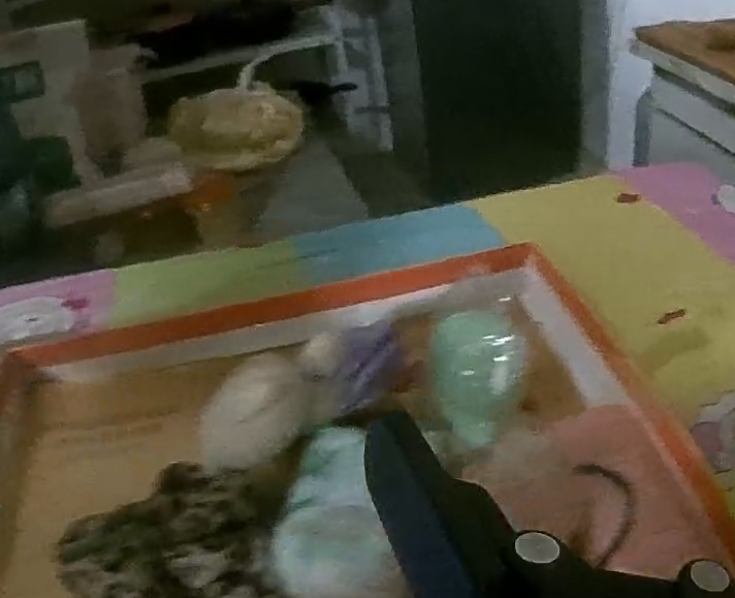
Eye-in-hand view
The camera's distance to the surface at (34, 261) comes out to 94.9 centimeters.
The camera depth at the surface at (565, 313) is 31.2 centimeters.
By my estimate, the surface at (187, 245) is 100.9 centimeters from the camera.
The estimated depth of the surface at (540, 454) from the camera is 22.1 centimeters.
